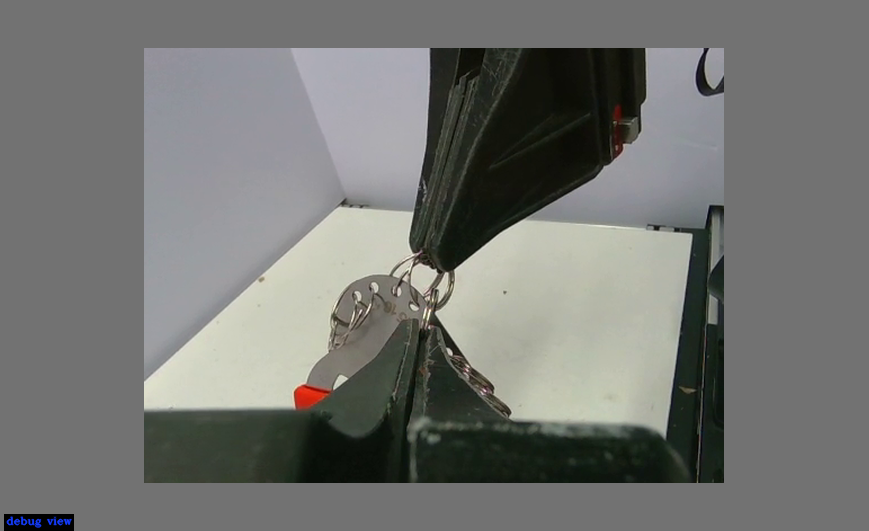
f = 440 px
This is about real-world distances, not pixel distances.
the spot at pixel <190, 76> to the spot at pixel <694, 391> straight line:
32.1 in
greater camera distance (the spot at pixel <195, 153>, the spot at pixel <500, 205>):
The spot at pixel <195, 153>
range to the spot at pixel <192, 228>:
28.5 in
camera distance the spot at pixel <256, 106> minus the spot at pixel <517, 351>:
9.7 in
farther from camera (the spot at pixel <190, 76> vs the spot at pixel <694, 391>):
The spot at pixel <190, 76>
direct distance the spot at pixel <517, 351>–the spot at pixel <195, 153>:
23.2 in
